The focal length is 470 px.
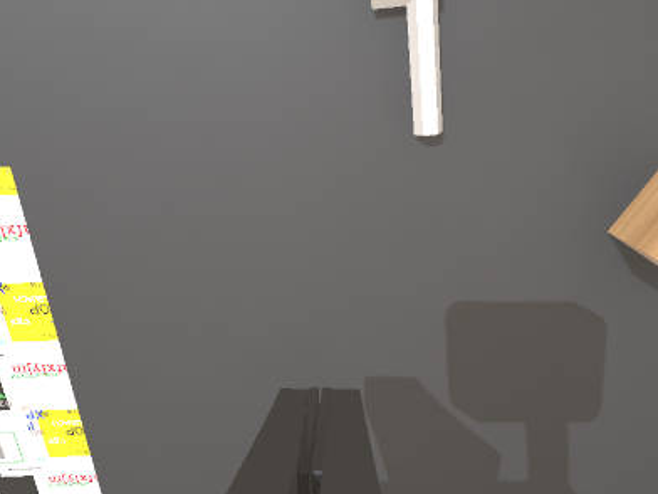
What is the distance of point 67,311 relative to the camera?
0.178 m

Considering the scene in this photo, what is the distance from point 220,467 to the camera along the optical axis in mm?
202

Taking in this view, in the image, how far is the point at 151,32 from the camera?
147mm

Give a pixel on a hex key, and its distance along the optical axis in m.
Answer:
(420,36), 0.138 m

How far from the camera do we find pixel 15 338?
0.182 m

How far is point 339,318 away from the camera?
0.177m

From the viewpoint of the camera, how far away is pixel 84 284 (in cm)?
17.4

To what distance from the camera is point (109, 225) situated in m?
0.167

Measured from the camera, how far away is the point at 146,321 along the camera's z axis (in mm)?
179
